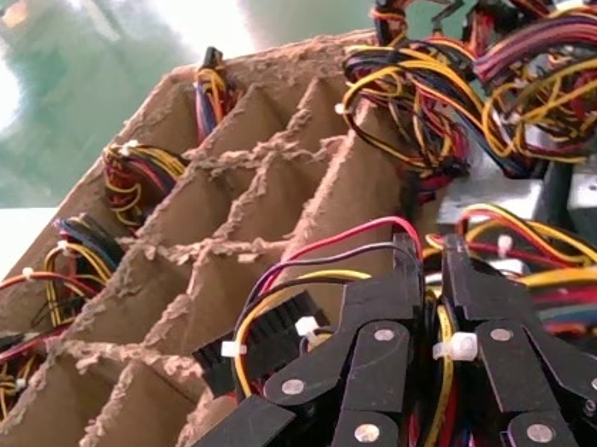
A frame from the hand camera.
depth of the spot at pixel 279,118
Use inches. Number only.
23.1
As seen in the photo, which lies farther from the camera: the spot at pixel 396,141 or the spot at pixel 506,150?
spot at pixel 396,141
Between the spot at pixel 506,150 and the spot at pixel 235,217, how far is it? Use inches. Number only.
7.8
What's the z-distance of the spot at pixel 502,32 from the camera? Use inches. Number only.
16.9
